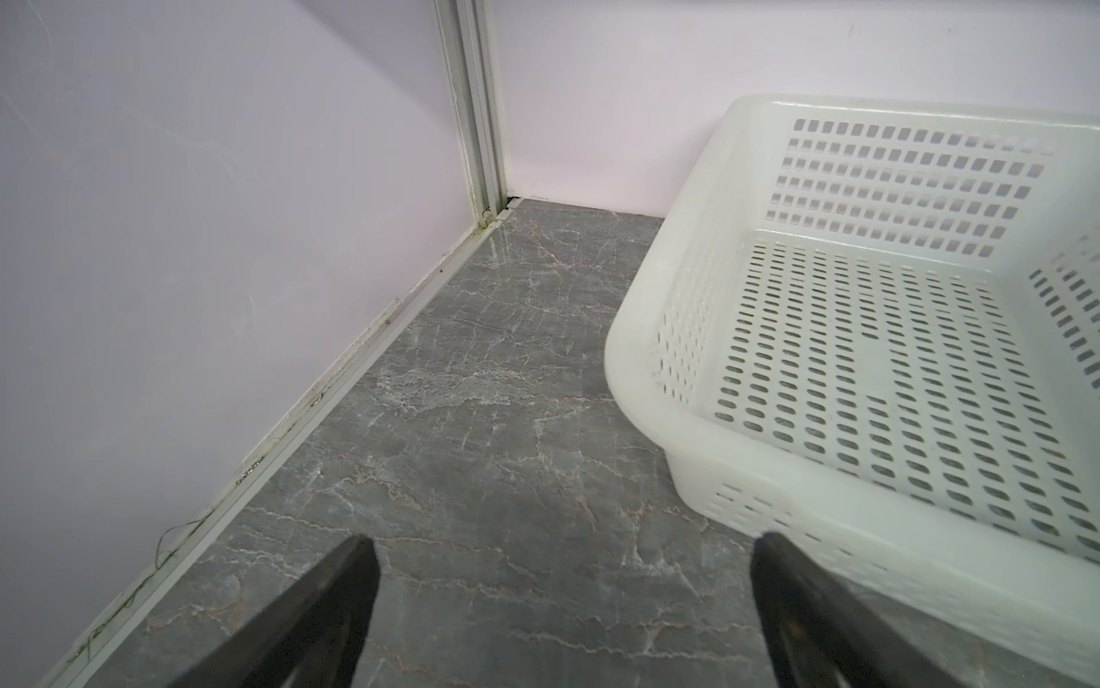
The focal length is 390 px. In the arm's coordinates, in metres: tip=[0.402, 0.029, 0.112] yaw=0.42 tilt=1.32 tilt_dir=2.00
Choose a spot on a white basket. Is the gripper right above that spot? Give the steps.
White basket: at (853, 340)
Going straight down, the gripper lands at: (562, 666)
Gap right in the picture: about 0.204 m
Gap up in the picture: about 0.162 m
Picture right, in the arm's axes = (cos(yaw), sin(yaw)) = (cos(0.42), sin(0.42)) = (0.913, 0.408)
Picture up, in the arm's axes = (-sin(yaw), cos(yaw)) = (-0.408, 0.913)
Move = gap right * picture right + gap up * picture up = 0.204 * (0.913, 0.408) + 0.162 * (-0.408, 0.913) = (0.120, 0.231) m
Goal = tip + move = (0.402, 0.029) + (0.120, 0.231) = (0.522, 0.260) m
Length of the move = sqrt(0.120^2 + 0.231^2) = 0.260 m
Lined up (within 0.02 m)? 0.260 >= 0.02, so no
